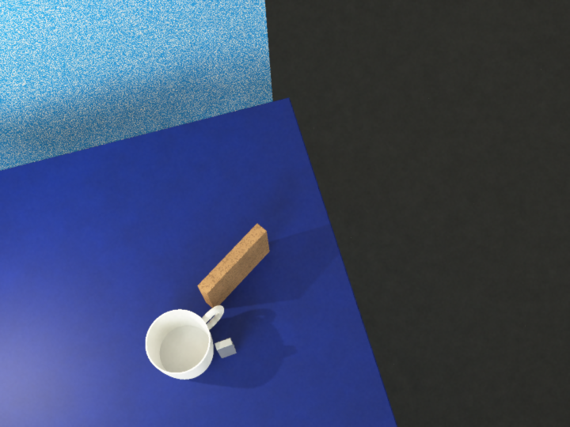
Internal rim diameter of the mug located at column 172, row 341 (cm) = 9.1
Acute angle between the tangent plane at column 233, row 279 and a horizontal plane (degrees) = 90
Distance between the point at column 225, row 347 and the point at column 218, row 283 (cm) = 9.4
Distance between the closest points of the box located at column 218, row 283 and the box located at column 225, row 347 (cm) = 6.6
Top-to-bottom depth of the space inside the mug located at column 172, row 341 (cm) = 7.5
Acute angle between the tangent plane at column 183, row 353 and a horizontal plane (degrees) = 0
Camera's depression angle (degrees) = 67
